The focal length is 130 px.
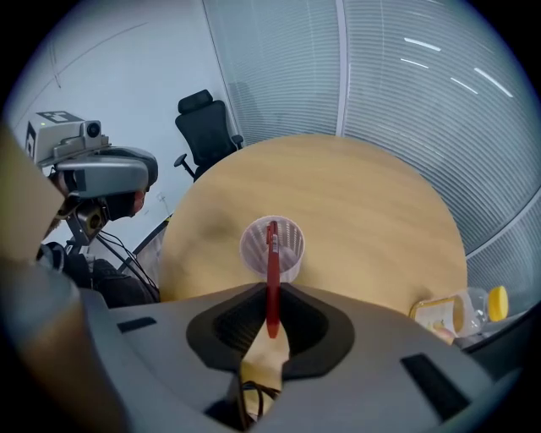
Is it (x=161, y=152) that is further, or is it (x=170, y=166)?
(x=170, y=166)

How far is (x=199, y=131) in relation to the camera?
3.441 ft

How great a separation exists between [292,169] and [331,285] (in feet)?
1.184

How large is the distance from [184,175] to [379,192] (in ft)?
5.681

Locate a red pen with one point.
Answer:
(272, 283)

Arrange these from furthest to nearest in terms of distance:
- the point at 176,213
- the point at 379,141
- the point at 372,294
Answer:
1. the point at 379,141
2. the point at 176,213
3. the point at 372,294

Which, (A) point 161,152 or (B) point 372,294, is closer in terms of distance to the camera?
(B) point 372,294

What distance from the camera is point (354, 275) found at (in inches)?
7.75

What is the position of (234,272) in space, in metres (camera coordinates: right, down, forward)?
(-0.074, 0.105, 0.235)

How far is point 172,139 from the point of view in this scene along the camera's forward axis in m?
0.988

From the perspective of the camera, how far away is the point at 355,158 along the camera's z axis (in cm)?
41.8

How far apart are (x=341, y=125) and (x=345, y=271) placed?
0.741 meters

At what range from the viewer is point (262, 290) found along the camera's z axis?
9.6cm

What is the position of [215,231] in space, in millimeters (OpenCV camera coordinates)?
(-140, 29, 302)

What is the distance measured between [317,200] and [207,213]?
0.307 m

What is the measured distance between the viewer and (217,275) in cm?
23.5

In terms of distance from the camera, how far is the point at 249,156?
0.520 metres

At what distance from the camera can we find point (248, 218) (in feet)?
1.018
